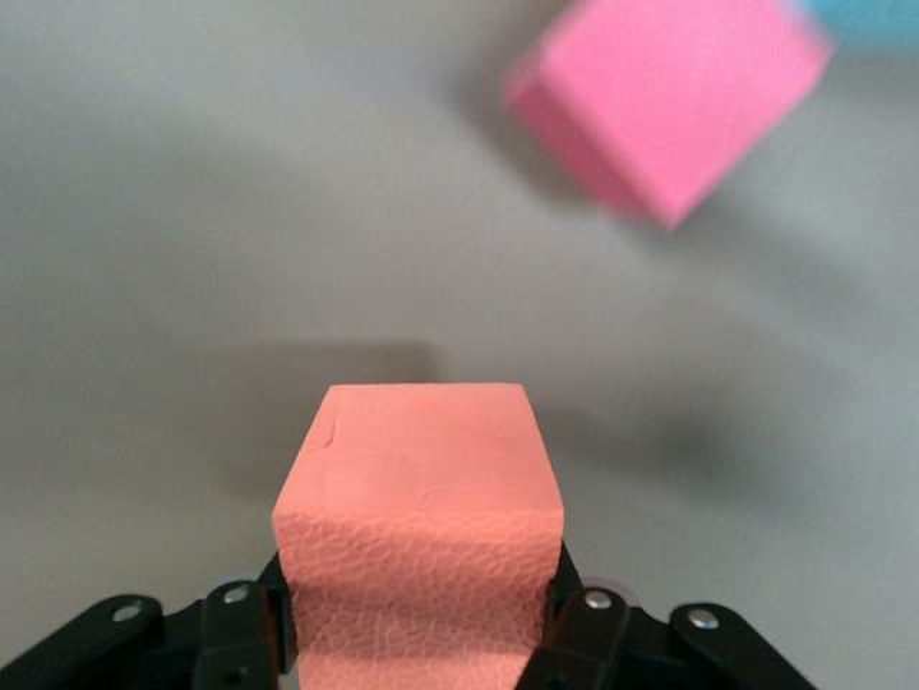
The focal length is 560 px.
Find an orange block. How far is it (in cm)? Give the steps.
Pixel: (417, 516)
Opposite edges: (276, 536), (560, 536)
Apparent size = 560 - 276 = 284 px
Real size: about 5.9 cm
Depth = focal length * real size / apparent size = 560 * 5.9 / 284 = 11.6 cm
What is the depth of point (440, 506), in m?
0.113
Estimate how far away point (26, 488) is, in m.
0.224
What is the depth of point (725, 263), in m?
0.231
